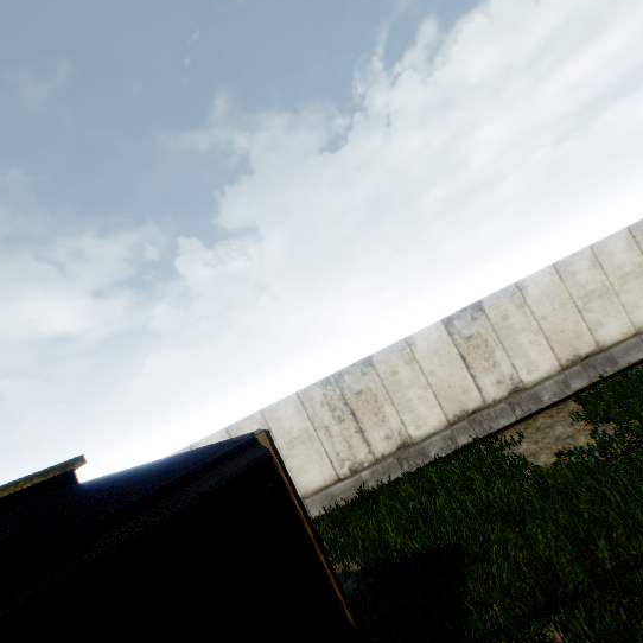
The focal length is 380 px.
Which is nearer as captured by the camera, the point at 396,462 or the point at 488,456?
the point at 488,456

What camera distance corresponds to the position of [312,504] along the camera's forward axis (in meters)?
11.3

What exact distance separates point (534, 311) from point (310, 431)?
24.9 feet

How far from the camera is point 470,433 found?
11.0m

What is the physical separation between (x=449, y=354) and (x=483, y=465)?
135 inches

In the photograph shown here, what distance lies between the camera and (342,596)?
314 centimetres

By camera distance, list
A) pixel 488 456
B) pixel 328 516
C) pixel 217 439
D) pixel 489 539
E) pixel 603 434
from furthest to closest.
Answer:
pixel 217 439
pixel 328 516
pixel 488 456
pixel 603 434
pixel 489 539

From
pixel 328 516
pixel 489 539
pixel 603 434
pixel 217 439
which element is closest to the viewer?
pixel 489 539

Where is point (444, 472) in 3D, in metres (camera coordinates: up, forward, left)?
(-3.96, 9.69, -3.22)

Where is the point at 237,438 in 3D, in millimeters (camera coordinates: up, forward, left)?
(-1012, 3306, 711)

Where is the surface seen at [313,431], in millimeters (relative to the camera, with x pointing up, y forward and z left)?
(-3328, 11455, 202)

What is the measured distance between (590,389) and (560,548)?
6.94m

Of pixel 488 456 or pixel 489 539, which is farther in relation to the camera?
pixel 488 456

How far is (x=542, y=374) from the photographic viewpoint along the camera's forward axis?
1087 centimetres

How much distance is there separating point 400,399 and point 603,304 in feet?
21.7

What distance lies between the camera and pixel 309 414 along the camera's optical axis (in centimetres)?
1149

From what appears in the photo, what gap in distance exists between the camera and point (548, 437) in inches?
368

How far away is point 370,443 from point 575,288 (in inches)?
301

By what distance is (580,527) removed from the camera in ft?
18.3

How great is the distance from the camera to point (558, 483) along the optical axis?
676 cm

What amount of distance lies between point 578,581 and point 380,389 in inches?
268

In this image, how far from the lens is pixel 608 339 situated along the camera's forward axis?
35.2ft

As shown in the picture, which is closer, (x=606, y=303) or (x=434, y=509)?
(x=434, y=509)
